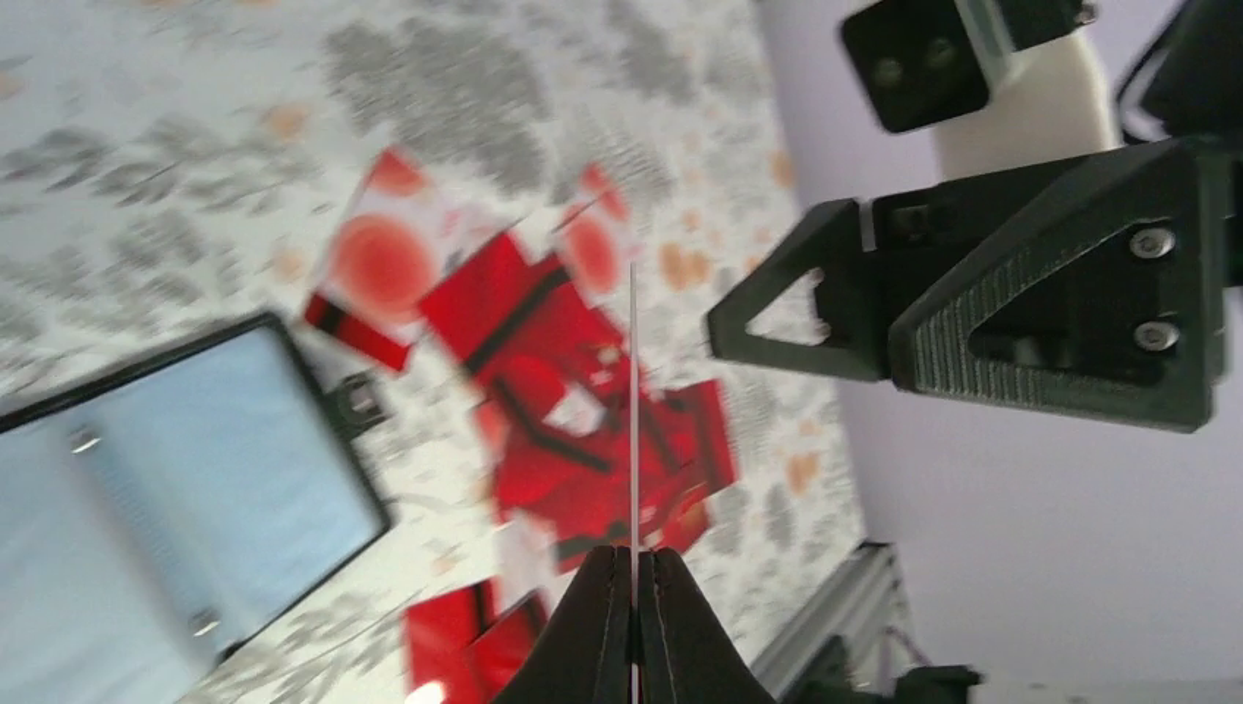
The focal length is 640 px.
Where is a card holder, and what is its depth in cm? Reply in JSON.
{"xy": [195, 440], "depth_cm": 21.8}
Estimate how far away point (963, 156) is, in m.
0.202
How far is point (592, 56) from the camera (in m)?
0.462
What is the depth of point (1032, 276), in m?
0.132
